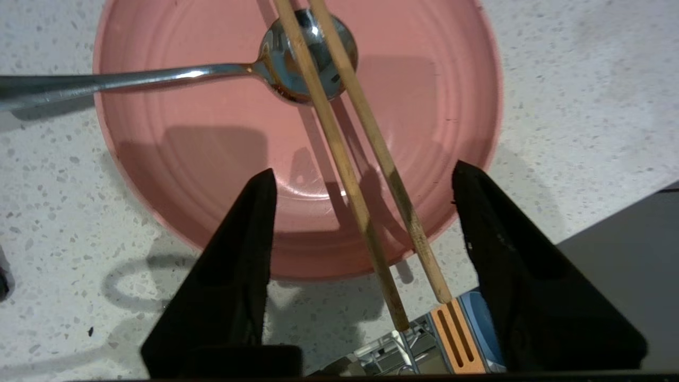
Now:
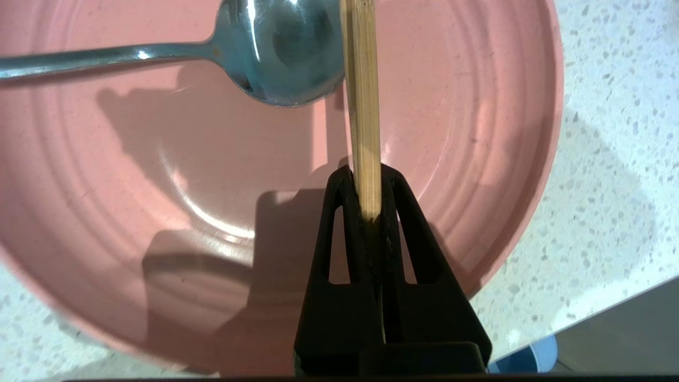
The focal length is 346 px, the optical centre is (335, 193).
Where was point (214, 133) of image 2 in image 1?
[266, 123]
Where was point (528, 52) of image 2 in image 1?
[480, 59]
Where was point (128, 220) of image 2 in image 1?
[208, 185]
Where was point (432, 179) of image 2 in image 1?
[422, 150]
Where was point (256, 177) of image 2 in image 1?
[297, 153]
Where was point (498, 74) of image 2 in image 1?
[462, 75]
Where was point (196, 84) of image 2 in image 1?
[253, 89]
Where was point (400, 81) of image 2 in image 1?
[394, 83]
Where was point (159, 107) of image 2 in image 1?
[228, 106]
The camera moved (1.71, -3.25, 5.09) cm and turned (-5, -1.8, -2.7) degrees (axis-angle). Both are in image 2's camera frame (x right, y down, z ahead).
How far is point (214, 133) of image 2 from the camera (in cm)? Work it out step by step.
Same point in image 1: (266, 123)
Lens distortion: small
With the camera's turn undone = (266, 123) rotated by (5, 1.8, 2.7) degrees = (280, 88)
Parallax in x = 280 − 214 = 66 px
Pixels from centre = 280 − 335 = -55 px
Depth = (focal length × move right − pixels from centre × move ahead) ÷ parallax = (346 × 1.71 − (-55) × 5.09) ÷ 66 = (591.66 − (-279.95)) ÷ 66 = 871.61 ÷ 66 = 13.2 cm
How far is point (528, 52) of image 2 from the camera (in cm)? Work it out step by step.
Same point in image 1: (480, 59)
Lens distortion: small
With the camera's turn undone = (480, 59) rotated by (5, 1.8, 2.7) degrees = (506, 28)
Parallax in y = 28 − 52 = -24 px
Pixels from centre = 28 − 193 = -165 px
Depth = (focal length × move down − pixels from centre × move ahead) ÷ parallax = (346 × (-3.25) − (-165) × 5.09) ÷ (-24) = (-1124.5 − (-839.85)) ÷ (-24) = -284.65 ÷ (-24) = 11.9 cm
